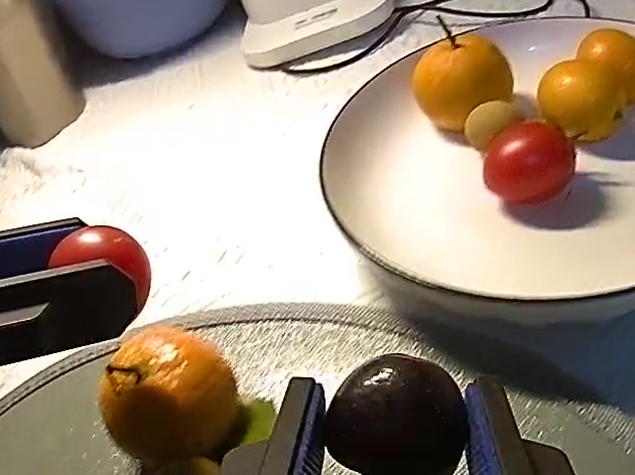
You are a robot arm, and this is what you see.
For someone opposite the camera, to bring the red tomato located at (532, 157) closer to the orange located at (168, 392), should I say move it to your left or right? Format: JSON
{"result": "right"}
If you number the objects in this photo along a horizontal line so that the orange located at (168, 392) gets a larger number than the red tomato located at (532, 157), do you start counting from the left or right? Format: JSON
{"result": "right"}
